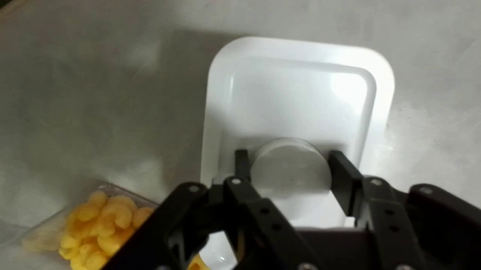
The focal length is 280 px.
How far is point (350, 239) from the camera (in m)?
0.092
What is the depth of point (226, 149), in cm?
17.1
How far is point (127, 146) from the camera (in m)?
0.285
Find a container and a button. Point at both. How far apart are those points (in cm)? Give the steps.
Container: at (101, 225), depth ~ 24.7 cm
Button: at (291, 170), depth ~ 16.0 cm
Gap in the image plane ~ 16.5 cm
Depth gap = 24.7 - 16.0 = 8.7 cm
Distance = sqrt(gap in the image plane**2 + depth gap**2) = sqrt(16.5**2 + 8.7**2) = 18.7 cm
